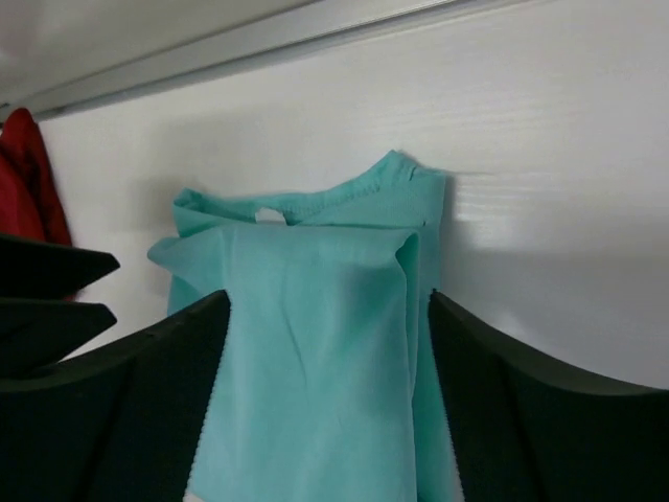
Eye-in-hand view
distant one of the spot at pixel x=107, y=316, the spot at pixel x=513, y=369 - the spot at pixel x=107, y=316
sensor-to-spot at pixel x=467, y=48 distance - 0.188 meters
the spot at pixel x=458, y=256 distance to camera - 0.194 meters
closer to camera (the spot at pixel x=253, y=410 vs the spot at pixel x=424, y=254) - the spot at pixel x=424, y=254
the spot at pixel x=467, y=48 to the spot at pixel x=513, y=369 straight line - 0.161 meters
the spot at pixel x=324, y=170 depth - 0.237 meters
